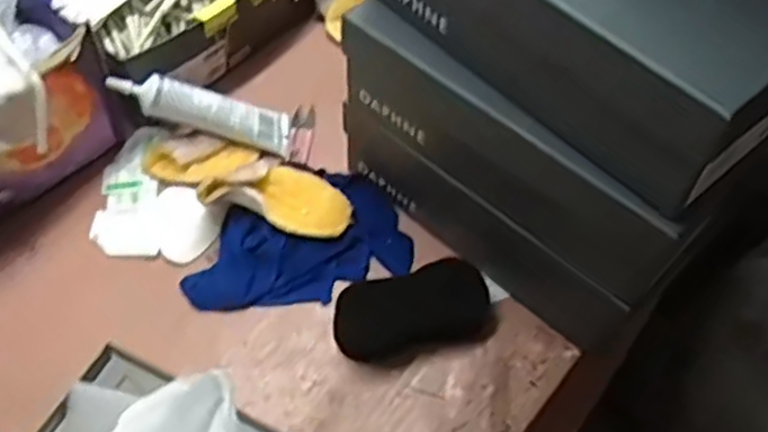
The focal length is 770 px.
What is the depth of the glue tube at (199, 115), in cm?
73.5
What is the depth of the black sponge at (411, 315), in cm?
63.8
